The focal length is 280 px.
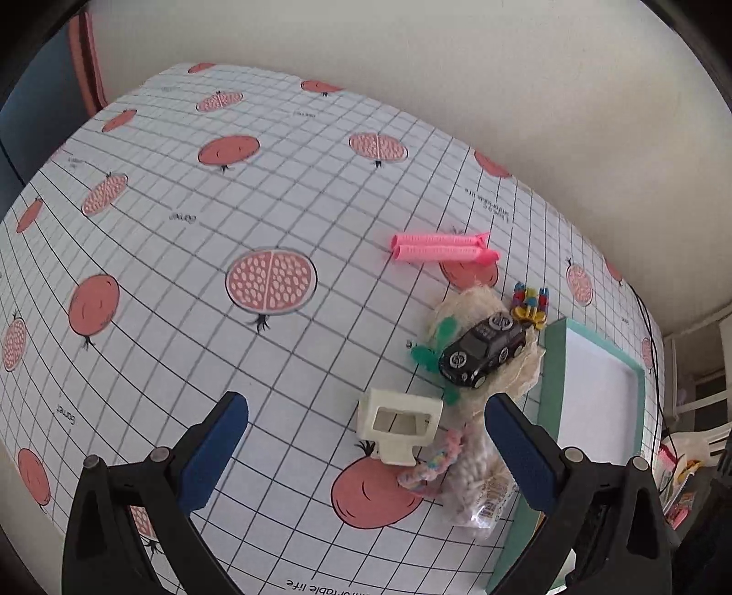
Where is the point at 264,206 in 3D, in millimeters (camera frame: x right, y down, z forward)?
(-90, -98, 229)

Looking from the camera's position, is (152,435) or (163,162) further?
(163,162)

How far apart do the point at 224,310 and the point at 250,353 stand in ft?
0.131

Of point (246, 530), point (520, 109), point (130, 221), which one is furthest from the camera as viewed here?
point (520, 109)

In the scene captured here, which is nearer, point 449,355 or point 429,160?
point 449,355

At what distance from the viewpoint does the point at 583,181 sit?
0.310 metres

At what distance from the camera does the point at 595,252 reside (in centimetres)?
32.7

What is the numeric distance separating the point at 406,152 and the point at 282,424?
0.312 meters

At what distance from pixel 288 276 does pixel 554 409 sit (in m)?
0.261

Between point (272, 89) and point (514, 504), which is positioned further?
point (272, 89)

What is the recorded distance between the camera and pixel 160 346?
0.173 m

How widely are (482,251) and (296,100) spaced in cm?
31.0

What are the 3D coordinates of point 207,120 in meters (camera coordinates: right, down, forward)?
(-0.200, -0.248, 0.252)

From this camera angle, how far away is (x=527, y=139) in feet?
1.047

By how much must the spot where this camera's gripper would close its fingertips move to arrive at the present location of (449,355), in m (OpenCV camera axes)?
(0.058, -0.008, 0.050)

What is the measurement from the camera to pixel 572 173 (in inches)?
12.40

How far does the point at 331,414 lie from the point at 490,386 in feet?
0.360

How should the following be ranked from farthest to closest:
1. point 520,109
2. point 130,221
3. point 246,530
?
point 520,109
point 130,221
point 246,530

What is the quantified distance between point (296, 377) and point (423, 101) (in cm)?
42.2

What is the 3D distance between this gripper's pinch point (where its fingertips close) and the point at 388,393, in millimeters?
44

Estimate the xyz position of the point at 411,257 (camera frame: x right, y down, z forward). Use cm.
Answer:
(4.1, -4.9, 23.4)

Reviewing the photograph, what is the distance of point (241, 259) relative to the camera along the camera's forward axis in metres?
0.210

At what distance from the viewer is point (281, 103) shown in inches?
11.08

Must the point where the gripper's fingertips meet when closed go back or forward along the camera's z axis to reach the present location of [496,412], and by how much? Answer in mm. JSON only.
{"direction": "back", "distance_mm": 40}

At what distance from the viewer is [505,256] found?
0.273 m

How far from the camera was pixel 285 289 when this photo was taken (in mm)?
210

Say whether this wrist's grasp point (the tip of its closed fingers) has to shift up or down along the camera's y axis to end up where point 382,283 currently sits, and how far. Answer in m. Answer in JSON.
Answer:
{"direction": "up", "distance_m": 0.060}
